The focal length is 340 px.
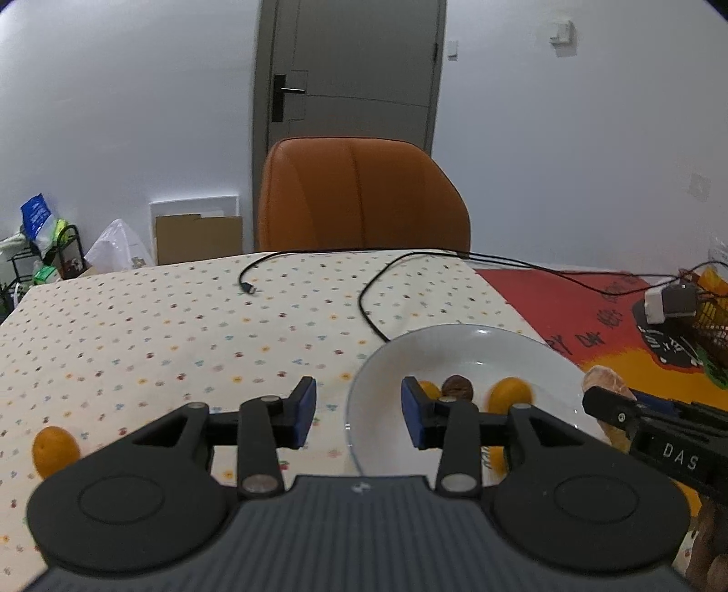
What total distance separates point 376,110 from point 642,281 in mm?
1343

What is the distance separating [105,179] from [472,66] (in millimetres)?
1766

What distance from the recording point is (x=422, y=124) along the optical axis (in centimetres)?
150.3

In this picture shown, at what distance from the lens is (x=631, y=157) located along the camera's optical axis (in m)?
0.570

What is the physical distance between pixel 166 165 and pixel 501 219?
4.835 feet

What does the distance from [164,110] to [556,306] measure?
1641 millimetres

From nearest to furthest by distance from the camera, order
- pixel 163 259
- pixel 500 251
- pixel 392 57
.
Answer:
1. pixel 500 251
2. pixel 392 57
3. pixel 163 259

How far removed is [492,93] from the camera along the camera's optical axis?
3.442 feet

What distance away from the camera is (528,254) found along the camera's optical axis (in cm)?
103.1

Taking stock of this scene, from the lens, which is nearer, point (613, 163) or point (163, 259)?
point (613, 163)

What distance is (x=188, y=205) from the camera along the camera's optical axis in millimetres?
1408

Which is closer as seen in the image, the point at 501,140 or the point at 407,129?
the point at 501,140

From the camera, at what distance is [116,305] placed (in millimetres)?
329

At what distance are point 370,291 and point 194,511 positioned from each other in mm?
360

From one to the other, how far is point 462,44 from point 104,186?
181.4 centimetres

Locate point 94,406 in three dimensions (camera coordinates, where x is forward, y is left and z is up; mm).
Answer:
(208, 222, -84)

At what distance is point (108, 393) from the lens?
8.77 inches

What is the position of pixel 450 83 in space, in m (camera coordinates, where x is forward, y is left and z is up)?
(1.307, -0.421, 1.041)

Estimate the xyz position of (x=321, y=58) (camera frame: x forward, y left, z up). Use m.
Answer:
(1.229, 0.181, 1.114)

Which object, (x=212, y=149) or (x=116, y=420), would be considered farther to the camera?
(x=212, y=149)

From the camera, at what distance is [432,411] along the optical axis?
10.7 centimetres

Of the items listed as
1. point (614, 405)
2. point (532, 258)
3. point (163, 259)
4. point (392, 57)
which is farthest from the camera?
point (163, 259)

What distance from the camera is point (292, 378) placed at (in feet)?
0.877
